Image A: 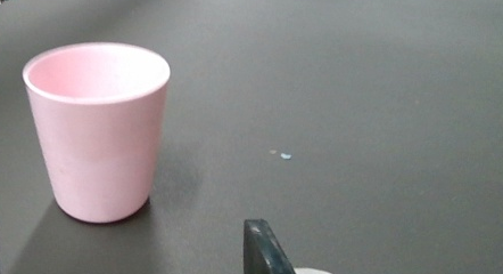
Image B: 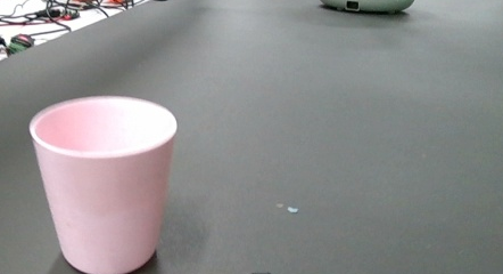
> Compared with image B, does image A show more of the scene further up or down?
down
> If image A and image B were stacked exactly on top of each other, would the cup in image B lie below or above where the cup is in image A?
below
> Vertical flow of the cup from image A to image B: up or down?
down
